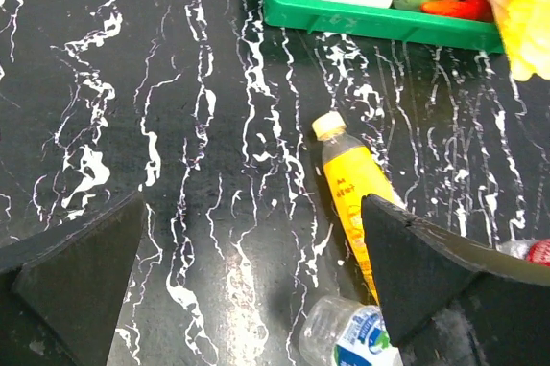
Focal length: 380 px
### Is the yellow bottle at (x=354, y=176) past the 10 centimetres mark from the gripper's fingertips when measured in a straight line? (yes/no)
yes

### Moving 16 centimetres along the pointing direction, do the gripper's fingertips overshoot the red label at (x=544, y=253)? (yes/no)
yes

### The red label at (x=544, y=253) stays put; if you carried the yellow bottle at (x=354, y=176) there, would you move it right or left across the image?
right

